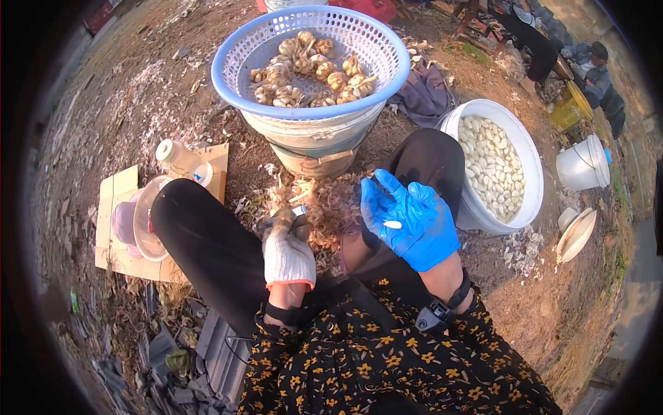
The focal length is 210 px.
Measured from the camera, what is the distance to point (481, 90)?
34.36 inches

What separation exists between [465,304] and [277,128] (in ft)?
1.34

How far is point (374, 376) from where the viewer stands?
17.5 centimetres

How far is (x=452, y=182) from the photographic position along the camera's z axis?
0.30 meters

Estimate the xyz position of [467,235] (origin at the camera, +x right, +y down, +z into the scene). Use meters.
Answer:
(0.447, 0.098, 0.710)

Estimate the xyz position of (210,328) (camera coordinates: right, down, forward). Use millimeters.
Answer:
(-447, 383, 493)

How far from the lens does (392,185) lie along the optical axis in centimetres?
28.4

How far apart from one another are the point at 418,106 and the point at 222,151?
75.5 centimetres

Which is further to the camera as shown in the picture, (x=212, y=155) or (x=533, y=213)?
(x=212, y=155)

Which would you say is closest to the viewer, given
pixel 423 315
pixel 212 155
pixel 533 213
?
pixel 423 315

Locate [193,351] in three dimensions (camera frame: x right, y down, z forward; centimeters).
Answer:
(-56.2, 51.2, 47.2)

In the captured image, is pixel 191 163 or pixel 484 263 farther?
pixel 484 263

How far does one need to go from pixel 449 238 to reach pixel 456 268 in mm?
47

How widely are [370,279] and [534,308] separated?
45.09 inches

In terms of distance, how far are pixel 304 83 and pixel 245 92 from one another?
127mm

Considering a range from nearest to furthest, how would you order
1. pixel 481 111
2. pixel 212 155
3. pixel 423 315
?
1. pixel 423 315
2. pixel 481 111
3. pixel 212 155

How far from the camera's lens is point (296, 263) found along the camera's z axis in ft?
1.04

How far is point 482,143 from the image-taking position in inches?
16.85

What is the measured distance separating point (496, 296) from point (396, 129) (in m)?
0.82

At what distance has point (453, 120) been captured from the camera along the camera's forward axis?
1.194 feet

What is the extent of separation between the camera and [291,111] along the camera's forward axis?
0.24 m

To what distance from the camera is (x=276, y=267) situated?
29.9cm

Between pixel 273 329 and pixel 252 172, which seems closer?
pixel 273 329
